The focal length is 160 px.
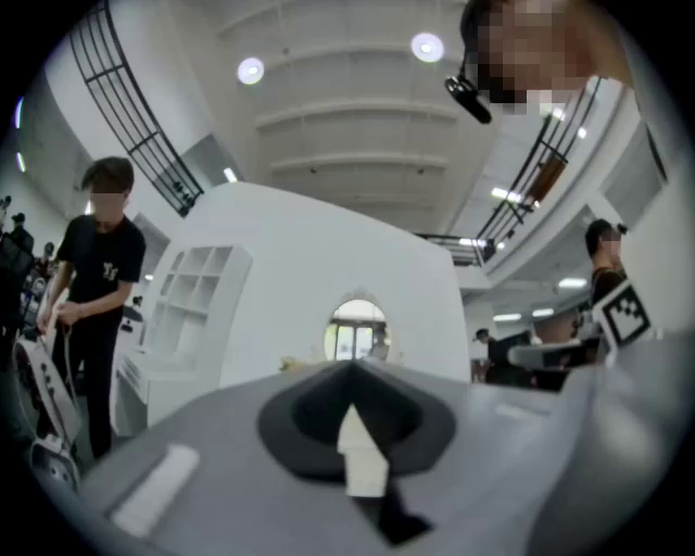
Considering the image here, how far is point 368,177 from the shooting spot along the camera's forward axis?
4725 millimetres

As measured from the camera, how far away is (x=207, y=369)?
0.877m

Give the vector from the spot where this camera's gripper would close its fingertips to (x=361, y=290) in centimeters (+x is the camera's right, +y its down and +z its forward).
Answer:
(7.9, 3.8, 107.0)

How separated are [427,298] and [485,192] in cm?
566.6

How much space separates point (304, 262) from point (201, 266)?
98.1cm

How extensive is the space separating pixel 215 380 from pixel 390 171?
19.263 ft

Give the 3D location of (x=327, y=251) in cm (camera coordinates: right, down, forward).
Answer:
(-19.3, -23.7, 143.7)

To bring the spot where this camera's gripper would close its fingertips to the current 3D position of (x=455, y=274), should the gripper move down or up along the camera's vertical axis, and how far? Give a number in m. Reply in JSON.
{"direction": "up", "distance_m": 0.086}

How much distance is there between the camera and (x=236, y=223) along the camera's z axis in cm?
176.9

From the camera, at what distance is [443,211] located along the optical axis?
5084mm

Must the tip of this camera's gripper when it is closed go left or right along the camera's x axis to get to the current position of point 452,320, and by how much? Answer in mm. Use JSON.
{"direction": "right", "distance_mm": 757}

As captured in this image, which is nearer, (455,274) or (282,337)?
(282,337)

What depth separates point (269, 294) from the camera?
127.8 cm

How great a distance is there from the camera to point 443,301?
1.155m

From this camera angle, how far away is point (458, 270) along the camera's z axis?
3.217 metres

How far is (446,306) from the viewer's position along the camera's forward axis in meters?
1.132

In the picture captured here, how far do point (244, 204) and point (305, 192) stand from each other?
13.070 ft

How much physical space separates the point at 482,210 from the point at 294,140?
6.547m

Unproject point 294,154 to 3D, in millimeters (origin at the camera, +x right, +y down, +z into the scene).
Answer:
(-1666, -3796, 4201)

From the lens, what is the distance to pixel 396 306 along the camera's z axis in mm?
1155

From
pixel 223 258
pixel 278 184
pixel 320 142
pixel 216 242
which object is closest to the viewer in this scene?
pixel 223 258

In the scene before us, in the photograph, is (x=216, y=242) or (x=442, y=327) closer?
(x=442, y=327)

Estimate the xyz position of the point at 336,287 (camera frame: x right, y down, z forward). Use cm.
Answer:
(-10.1, 7.2, 126.4)

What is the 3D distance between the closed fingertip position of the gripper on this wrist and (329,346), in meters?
1.060

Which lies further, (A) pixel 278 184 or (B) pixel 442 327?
(A) pixel 278 184

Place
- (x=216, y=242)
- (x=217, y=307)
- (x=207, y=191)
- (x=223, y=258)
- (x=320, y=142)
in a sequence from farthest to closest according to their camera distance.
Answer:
(x=320, y=142), (x=207, y=191), (x=216, y=242), (x=223, y=258), (x=217, y=307)

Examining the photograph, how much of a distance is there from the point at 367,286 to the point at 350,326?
33.1cm
